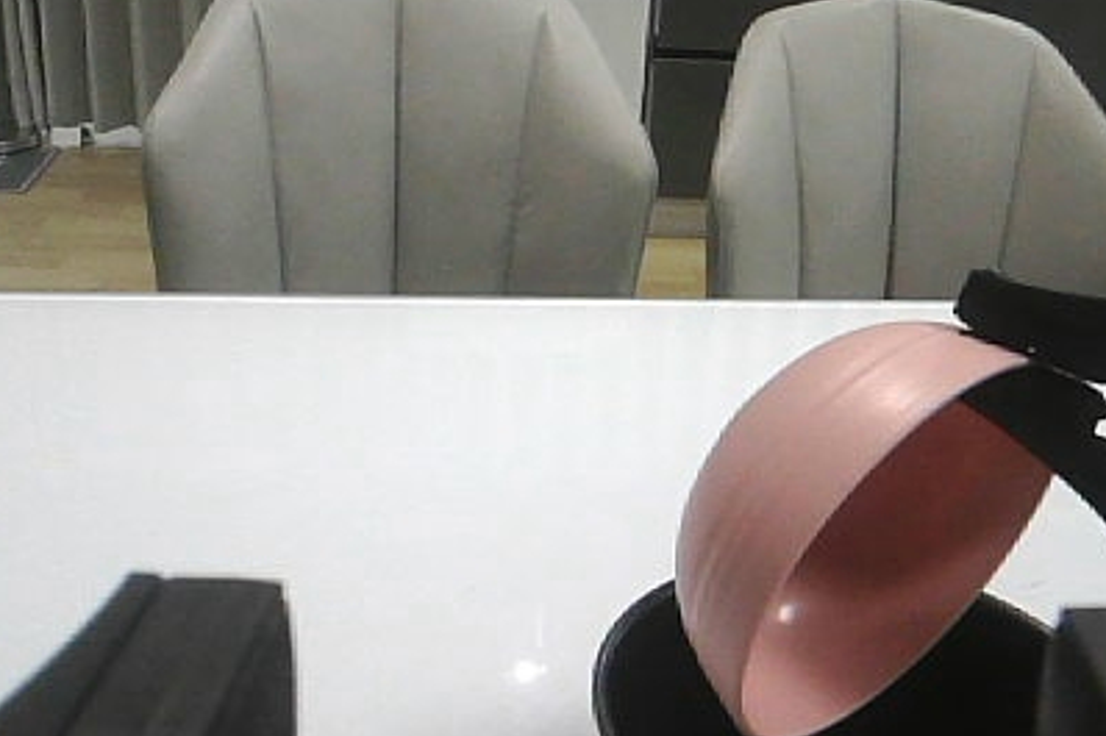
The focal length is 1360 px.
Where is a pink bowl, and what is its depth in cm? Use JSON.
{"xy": [815, 606], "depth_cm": 41.9}
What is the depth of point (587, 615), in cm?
60.5
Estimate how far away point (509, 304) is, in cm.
94.8
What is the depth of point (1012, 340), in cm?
34.4
